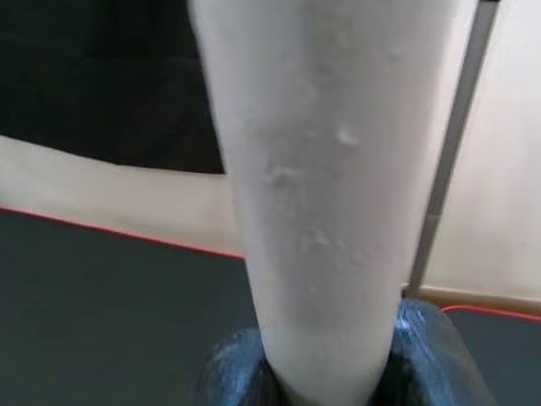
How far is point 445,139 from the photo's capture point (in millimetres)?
543

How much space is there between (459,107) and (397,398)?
49.2 cm

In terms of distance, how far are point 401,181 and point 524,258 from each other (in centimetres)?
94.5

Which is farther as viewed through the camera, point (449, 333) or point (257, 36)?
point (449, 333)

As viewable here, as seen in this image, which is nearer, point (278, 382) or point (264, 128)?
point (264, 128)

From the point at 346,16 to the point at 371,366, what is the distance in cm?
5.2

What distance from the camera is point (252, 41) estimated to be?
4.9 cm

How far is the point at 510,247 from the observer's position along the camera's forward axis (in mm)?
859

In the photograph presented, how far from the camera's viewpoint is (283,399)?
80mm

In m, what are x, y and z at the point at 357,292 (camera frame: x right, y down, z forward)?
(0.011, 0.012, 0.060)

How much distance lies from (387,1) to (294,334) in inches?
1.74

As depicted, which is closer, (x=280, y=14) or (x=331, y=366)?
(x=280, y=14)

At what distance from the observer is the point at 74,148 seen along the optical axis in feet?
2.739

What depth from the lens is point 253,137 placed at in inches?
2.12

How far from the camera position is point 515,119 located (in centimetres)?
65.3

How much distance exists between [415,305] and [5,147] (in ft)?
3.292

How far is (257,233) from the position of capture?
60 millimetres

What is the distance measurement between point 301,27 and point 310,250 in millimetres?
26

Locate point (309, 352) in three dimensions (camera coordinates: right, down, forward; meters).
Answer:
(0.006, 0.022, 0.068)

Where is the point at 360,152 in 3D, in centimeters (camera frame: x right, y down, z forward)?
(1.0, -0.6, 5.2)

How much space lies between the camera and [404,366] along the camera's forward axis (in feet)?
0.231
